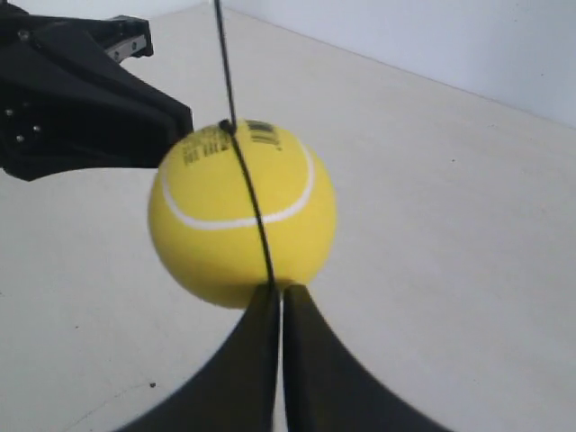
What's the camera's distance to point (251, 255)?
11.0 cm
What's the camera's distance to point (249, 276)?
11.1 cm
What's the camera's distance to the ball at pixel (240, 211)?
10.9 cm
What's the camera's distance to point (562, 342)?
29.5 cm
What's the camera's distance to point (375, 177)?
44.5 cm
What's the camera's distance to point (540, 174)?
43.5 cm
